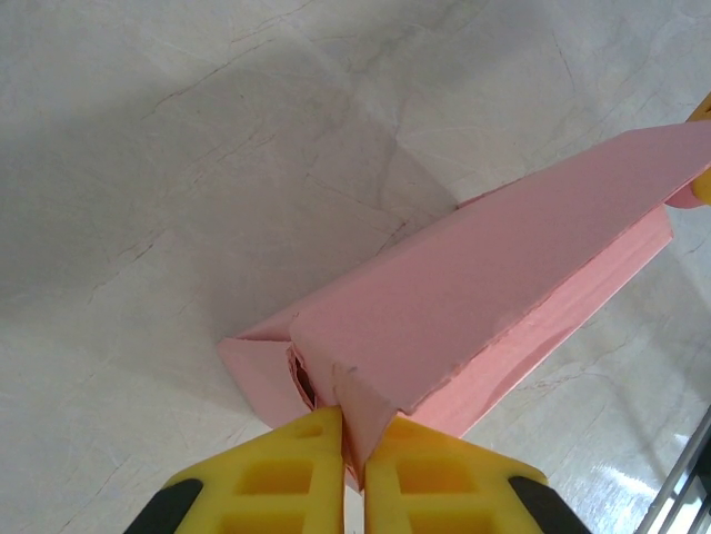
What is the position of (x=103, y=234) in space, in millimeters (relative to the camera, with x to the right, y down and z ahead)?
(-95, -13, 168)

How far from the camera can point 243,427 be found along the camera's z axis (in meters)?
0.188

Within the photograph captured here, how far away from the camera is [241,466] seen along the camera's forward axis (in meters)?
0.068

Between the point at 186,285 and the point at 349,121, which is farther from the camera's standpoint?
the point at 349,121

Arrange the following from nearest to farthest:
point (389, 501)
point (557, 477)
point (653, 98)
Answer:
point (389, 501)
point (557, 477)
point (653, 98)

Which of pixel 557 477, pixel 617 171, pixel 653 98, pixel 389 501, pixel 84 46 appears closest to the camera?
pixel 389 501

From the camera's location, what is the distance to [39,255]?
0.518 feet

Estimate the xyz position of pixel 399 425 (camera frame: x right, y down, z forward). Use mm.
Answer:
(9, 29, 80)

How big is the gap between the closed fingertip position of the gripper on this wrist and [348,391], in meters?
0.019

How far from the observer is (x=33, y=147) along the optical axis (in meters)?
0.159

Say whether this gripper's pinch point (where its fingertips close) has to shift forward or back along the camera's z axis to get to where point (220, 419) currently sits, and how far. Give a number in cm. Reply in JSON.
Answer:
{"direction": "forward", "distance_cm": 9.1}

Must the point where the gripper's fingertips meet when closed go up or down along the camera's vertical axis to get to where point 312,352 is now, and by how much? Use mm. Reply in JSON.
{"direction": "up", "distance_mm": 18}

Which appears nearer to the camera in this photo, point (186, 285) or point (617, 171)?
point (617, 171)

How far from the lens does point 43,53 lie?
0.533 ft

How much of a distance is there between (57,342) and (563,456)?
0.289 meters

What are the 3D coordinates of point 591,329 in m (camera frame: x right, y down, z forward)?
(0.168, 0.042, 0.300)

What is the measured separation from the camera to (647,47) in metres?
0.355

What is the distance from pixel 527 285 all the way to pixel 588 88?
0.978 feet

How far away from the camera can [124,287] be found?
0.558 ft

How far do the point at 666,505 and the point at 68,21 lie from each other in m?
0.472

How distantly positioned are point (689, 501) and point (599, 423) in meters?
0.132

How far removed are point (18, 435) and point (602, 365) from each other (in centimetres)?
33.0

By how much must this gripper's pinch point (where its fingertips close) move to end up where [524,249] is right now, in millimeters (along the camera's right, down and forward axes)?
(40, -40, 8)

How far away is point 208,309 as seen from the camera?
7.24 inches

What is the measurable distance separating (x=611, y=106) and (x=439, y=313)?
32.9 cm

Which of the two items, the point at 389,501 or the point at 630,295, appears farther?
the point at 630,295

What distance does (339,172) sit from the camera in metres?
0.217
